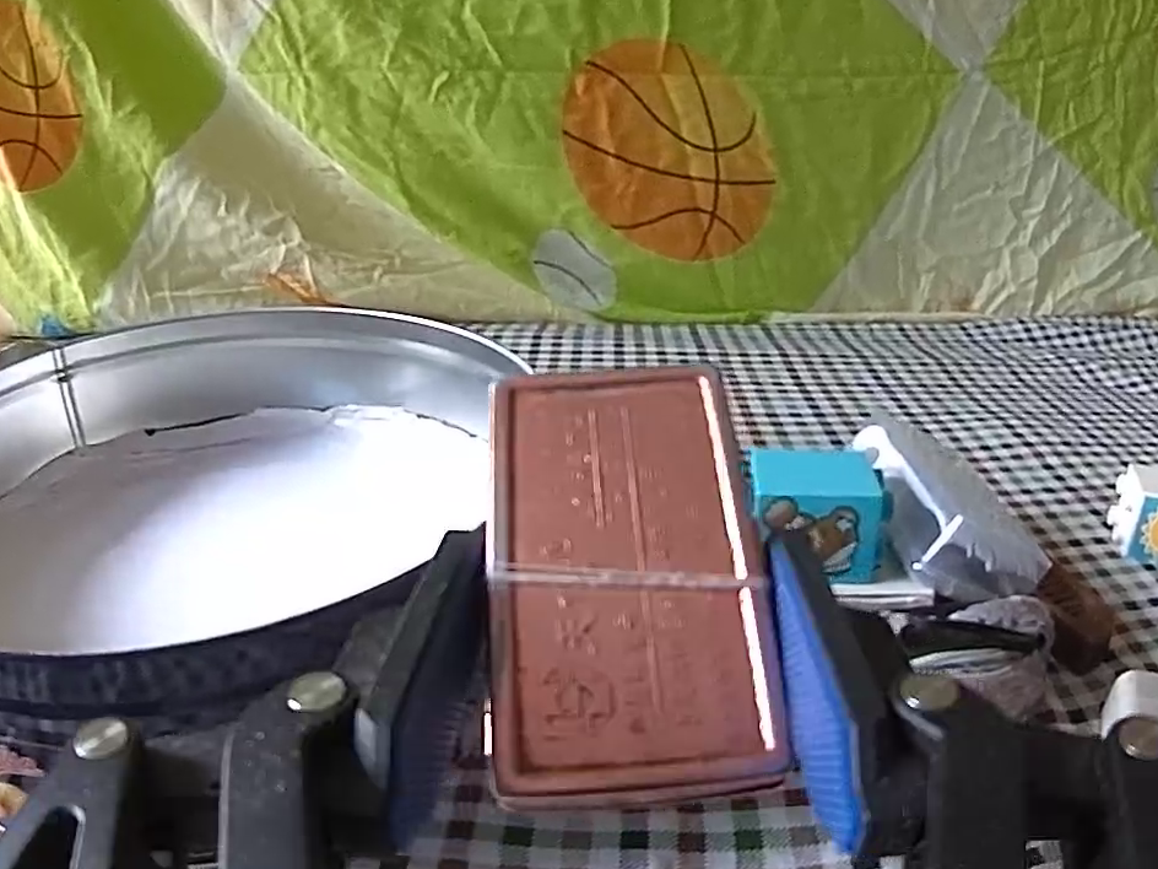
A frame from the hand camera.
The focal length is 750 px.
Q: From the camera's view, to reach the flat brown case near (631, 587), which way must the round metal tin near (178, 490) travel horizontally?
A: right
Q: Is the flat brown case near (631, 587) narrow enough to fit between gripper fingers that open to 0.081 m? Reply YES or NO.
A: YES
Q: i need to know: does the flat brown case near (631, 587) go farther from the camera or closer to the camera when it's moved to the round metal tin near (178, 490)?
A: farther
